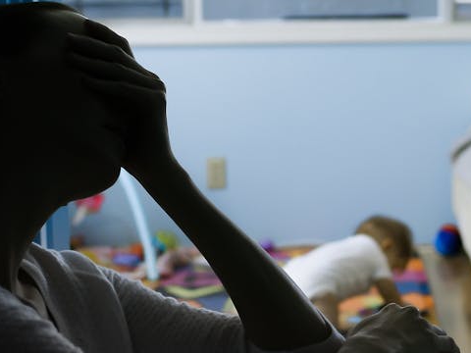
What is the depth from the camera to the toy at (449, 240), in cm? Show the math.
Edge pixels: (447, 223), (447, 256)
True size parallel to the image plane ≈ 13.5 cm
Apparent size = 256 - 223 = 33 px
Focal length ≈ 960 px
Distance from the camera = focal length * true size / apparent size = 960 * 13.5 / 33 = 392.7 cm
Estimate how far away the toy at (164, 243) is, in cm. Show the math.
Edge pixels: (153, 241), (178, 241)
True size parallel to the image plane ≈ 10.5 cm
Apparent size = 178 - 153 = 25 px
Distance from the camera = focal length * true size / apparent size = 960 * 10.5 / 25 = 403.2 cm
